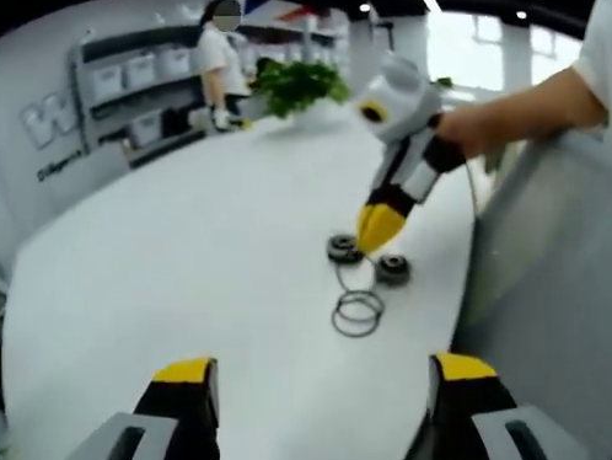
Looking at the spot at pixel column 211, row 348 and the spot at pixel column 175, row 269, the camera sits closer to the spot at pixel column 211, row 348.
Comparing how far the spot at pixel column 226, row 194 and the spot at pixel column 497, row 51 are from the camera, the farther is the spot at pixel column 497, row 51.
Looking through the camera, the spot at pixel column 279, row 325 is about 23 centimetres away.
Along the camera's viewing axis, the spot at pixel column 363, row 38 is 398 centimetres out.
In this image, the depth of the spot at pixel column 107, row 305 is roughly 27 centimetres.
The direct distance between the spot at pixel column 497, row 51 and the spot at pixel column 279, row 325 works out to 525 centimetres.
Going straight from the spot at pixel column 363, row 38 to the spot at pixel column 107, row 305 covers 550 centimetres.
